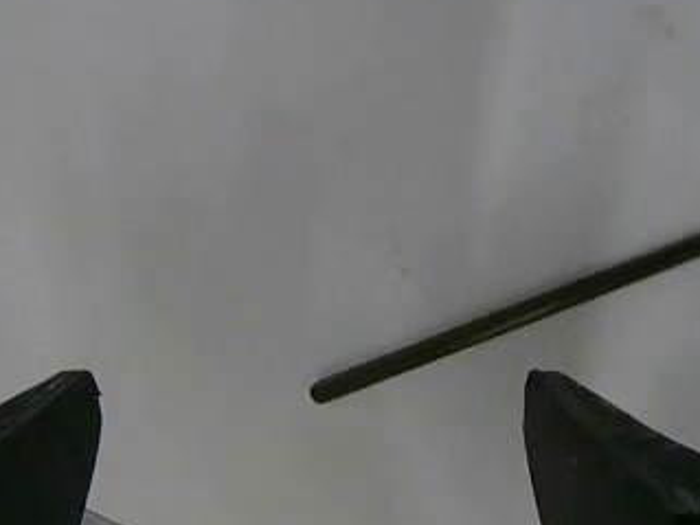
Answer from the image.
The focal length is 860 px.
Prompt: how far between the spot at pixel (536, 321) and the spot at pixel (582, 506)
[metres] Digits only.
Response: 0.122

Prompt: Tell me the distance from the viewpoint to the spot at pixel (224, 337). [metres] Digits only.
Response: 0.293

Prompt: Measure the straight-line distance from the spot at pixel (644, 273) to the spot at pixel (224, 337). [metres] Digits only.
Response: 0.143

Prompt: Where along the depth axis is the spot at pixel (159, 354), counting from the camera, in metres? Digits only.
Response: 0.315

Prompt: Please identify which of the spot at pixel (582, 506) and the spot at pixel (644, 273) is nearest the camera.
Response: spot at pixel (582, 506)

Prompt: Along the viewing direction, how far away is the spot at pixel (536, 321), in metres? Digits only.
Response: 0.233

